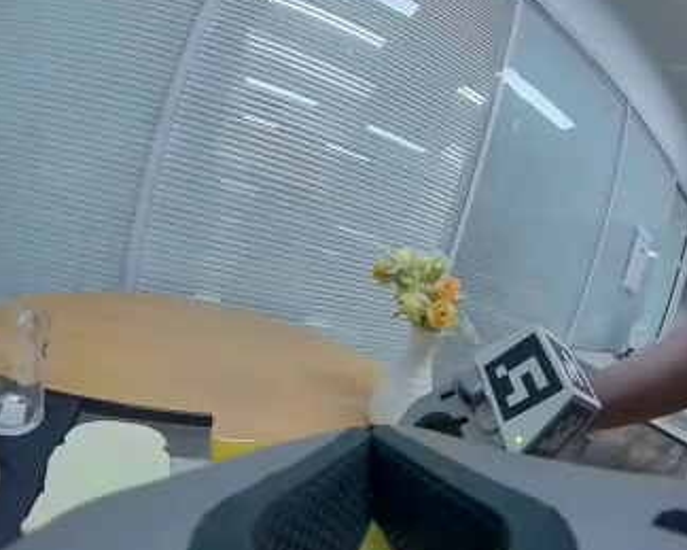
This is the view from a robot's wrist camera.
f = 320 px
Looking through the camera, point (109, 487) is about 19.7 centimetres away.
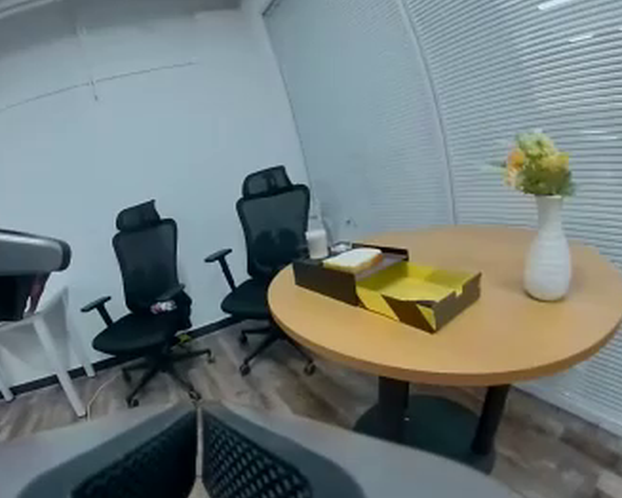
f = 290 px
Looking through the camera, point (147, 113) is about 171.6 centimetres away.
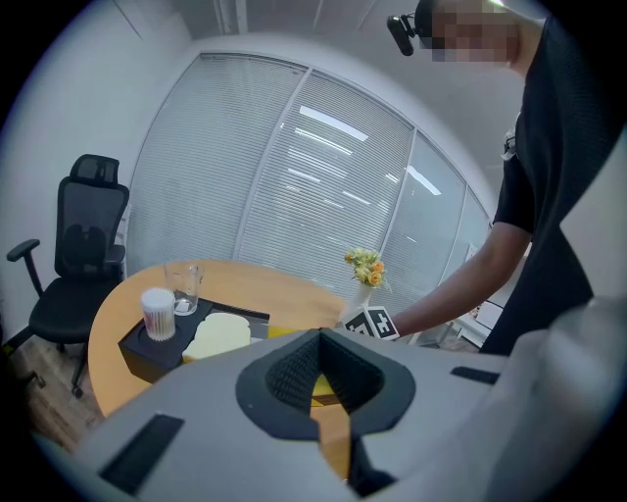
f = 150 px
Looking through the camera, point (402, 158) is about 109.3 centimetres away.
